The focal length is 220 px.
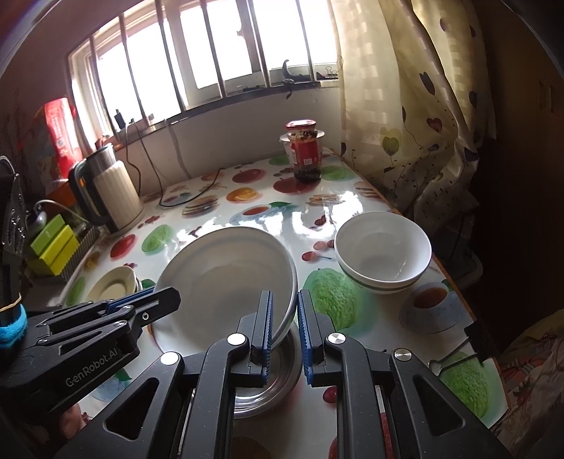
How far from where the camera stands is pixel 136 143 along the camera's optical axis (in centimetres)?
56.9

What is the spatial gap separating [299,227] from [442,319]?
0.849 feet

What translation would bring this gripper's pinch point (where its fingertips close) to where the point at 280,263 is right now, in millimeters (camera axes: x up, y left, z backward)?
(20, 2, -17)

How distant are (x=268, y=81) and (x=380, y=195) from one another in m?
0.480

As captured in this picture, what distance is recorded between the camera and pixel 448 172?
41.4 centimetres

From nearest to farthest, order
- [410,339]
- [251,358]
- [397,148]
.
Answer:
[251,358]
[410,339]
[397,148]

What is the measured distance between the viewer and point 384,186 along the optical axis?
0.541m

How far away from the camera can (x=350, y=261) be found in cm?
24.7

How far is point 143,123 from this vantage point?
1.782 feet

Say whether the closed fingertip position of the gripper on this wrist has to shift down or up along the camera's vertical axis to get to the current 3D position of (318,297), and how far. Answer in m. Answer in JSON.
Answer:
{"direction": "down", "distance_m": 0.033}

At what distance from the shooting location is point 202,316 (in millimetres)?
152

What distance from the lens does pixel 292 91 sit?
0.548 meters

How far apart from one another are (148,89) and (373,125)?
709mm

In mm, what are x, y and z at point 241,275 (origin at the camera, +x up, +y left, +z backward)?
(-28, 31, -164)

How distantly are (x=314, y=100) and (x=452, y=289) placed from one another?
63.0 centimetres

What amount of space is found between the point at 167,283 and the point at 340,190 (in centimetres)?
37.4

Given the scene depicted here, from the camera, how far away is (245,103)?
56.2 cm

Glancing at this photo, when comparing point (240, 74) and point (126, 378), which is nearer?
point (126, 378)

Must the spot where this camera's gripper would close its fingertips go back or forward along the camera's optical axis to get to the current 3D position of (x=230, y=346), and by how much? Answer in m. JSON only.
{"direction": "back", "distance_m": 0.056}

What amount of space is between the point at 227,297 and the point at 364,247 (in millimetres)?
177

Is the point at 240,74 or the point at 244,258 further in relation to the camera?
the point at 240,74

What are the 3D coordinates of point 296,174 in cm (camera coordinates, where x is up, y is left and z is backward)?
(15.1, -3.4, -48.4)

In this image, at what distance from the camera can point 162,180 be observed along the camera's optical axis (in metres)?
0.668

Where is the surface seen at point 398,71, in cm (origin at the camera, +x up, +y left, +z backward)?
(45.2, -31.5, -38.8)

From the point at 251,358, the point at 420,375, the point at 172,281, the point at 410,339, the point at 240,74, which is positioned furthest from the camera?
the point at 240,74

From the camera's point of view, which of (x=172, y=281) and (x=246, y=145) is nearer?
(x=172, y=281)

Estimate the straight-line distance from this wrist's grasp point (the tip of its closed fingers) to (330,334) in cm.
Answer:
5.2
